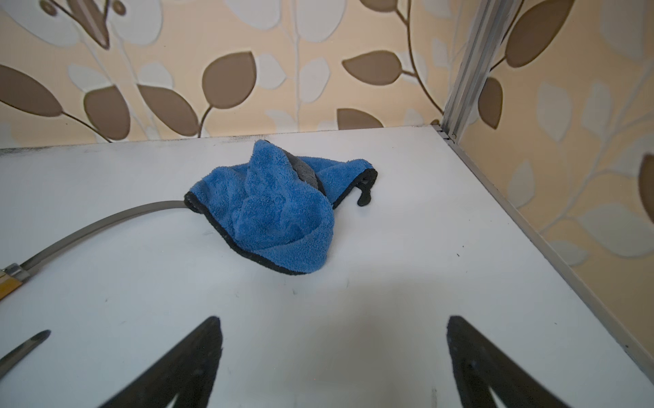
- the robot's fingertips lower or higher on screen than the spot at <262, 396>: higher
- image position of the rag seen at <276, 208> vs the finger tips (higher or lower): higher
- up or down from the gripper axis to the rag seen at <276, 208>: down
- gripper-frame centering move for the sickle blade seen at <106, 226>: 27.7 centimeters to the left / 6.4 centimeters down
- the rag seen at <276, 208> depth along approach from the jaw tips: 15.7 centimeters
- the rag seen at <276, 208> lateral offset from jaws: 6.2 centimeters to the left
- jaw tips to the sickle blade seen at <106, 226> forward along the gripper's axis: 17.1 centimeters
